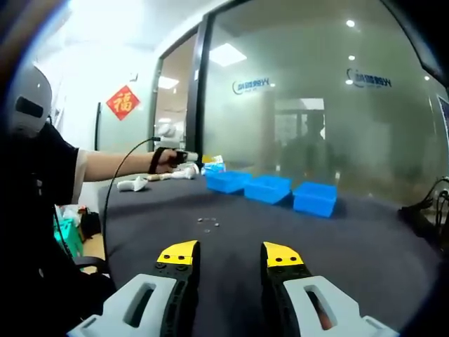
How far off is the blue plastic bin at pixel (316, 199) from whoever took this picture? ~33.0 cm
